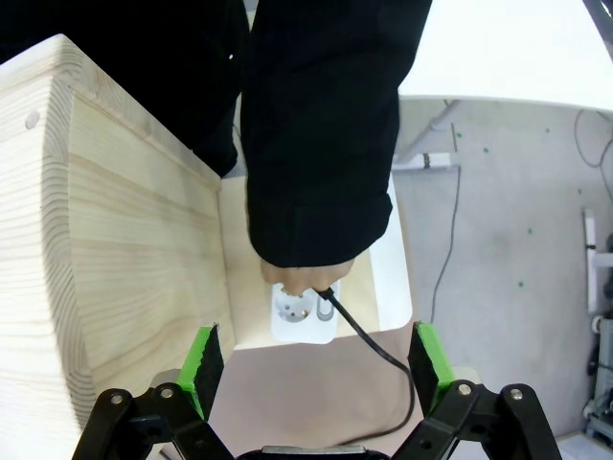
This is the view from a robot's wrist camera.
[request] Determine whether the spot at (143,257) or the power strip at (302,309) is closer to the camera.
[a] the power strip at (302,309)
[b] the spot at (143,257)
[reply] [b] the spot at (143,257)
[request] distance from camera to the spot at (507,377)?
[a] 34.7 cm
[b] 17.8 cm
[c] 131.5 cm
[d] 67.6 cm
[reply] [c] 131.5 cm
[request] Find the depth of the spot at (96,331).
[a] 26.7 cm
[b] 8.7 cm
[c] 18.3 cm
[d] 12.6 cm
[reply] [d] 12.6 cm
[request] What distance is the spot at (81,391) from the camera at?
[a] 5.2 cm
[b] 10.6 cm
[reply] [b] 10.6 cm
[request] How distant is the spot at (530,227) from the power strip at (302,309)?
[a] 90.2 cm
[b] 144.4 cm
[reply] [b] 144.4 cm
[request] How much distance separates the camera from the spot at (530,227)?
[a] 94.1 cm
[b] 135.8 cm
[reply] [b] 135.8 cm
